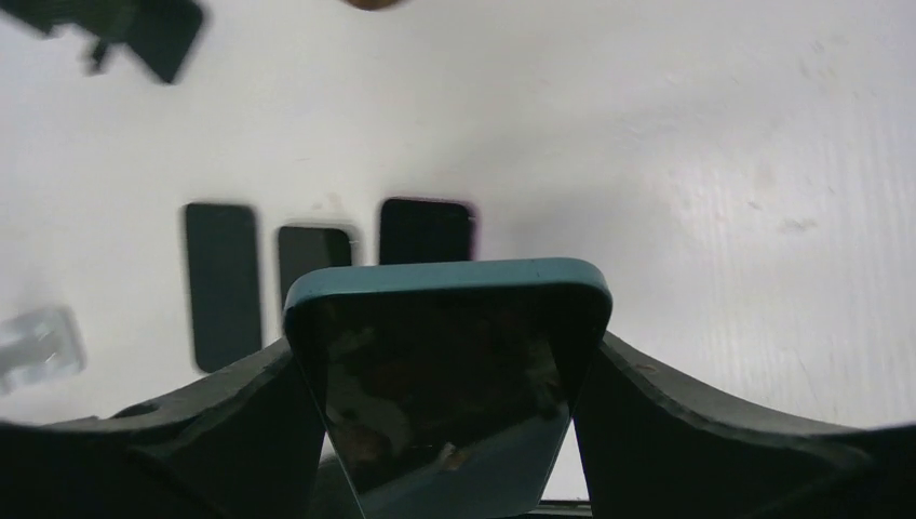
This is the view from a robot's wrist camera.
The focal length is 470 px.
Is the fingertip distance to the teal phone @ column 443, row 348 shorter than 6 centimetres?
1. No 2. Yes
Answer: 2
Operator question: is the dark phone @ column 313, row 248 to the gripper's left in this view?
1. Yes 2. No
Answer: 1
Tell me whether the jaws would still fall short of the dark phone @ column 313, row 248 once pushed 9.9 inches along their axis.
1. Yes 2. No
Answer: 2
